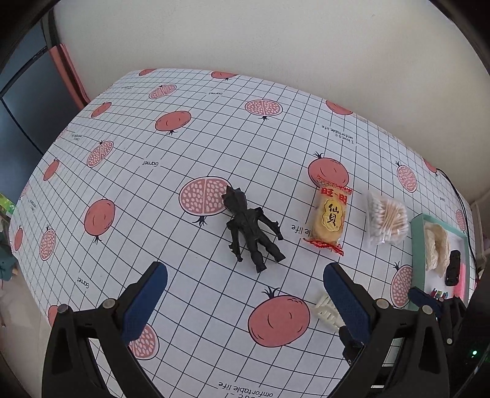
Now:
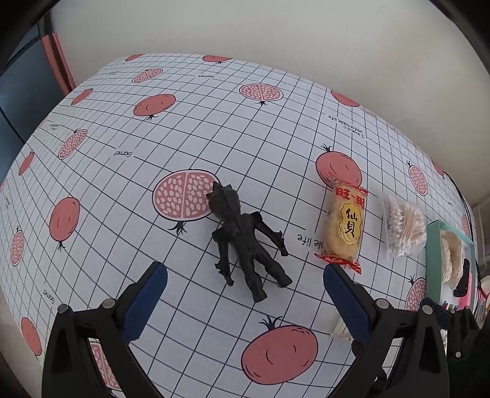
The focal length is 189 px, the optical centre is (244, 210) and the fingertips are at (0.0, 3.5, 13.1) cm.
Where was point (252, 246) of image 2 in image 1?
[256, 232]
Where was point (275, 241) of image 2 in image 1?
[273, 229]
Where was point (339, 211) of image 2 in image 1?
[323, 206]
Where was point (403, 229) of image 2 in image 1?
[384, 221]
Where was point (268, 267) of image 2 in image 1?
[267, 247]
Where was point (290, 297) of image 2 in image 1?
[286, 272]
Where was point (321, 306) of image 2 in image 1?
[311, 281]
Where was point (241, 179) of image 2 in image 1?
[247, 183]
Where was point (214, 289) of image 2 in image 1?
[227, 266]
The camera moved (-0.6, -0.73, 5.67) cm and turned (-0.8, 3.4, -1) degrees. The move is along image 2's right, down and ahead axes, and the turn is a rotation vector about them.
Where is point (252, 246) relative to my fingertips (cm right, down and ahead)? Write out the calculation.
Match in image 1: (256, 232)
Lens distortion: small
Corrected for the turn = (256, 232) rotated by (0.8, -3.4, 1) degrees = (244, 229)
Disparity in y = 229 - 246 = -17 px
Pixels from centre = 229 - 210 = 19 px
Depth = (focal length * move down - pixels from centre * move ahead) / disparity = (189 * (-0.73) - 19 * 5.67) / (-17) = (-137.97 - 107.73) / (-17) = -245.7 / (-17) = 14.5 cm
Right of the camera = (x - centre x) * depth / focal length = (252 - 244) * 14.5 / 189 = 0.6 cm
Down from the camera = (y - centre y) * depth / focal length = (246 - 210) * 14.5 / 189 = 2.8 cm
From the fingertips = (right, down, depth) - fingertips = (0.6, 2.8, 14.5) - (0.0, 3.5, 13.1) = (0.6, -0.7, 1.4) cm
Between the fingers? no
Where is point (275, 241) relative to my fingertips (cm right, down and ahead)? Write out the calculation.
Match in image 1: (273, 229)
Lens distortion: small
Corrected for the turn = (273, 229) rotated by (0.8, -3.4, 1) degrees = (261, 227)
Disparity in x = 261 - 275 = -14 px
Pixels from centre = 261 - 244 = 17 px
Depth = (focal length * move right - pixels from centre * move ahead) / disparity = (189 * (-0.6) - 17 * 5.67) / (-14) = (-113.4 - 96.39) / (-14) = -209.79 / (-14) = 15.0 cm
Right of the camera = (x - centre x) * depth / focal length = (275 - 244) * 15.0 / 189 = 2.5 cm
Down from the camera = (y - centre y) * depth / focal length = (241 - 210) * 15.0 / 189 = 2.5 cm
From the fingertips = (right, down, depth) - fingertips = (2.5, 2.5, 15.0) - (0.0, 3.5, 13.1) = (2.5, -1.0, 1.9) cm
Between the fingers? no
